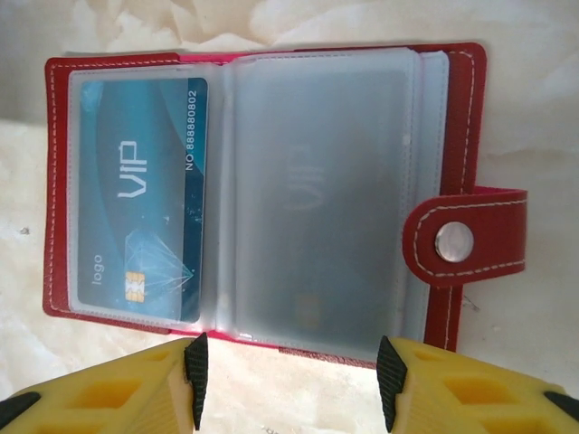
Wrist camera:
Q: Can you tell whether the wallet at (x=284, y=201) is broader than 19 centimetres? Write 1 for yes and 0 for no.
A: 0
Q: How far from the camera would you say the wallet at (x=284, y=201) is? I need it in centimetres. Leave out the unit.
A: 11.5
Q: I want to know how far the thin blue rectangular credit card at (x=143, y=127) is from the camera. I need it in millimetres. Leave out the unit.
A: 127
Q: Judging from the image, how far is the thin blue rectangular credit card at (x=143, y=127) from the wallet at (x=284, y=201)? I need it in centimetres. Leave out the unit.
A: 5.9
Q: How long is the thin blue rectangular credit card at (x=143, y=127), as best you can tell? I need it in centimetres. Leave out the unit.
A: 8.6
